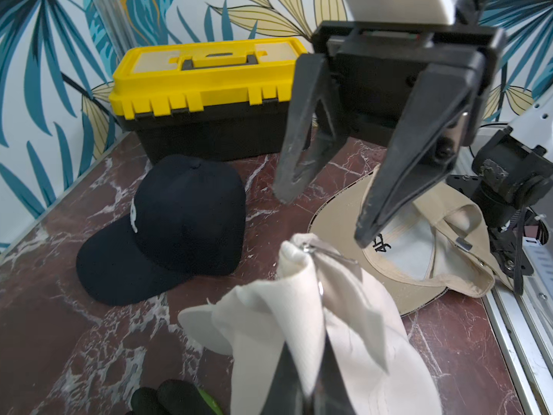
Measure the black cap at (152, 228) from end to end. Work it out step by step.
Physical size: about 24.7 cm
Endpoints: (78, 252), (245, 200)
Size in pixels = sqrt((245 - 78)^2 + (252 - 200)^2) = 175 px
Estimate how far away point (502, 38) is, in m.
0.113
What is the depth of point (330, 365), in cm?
6.7
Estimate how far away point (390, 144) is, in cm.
11.5
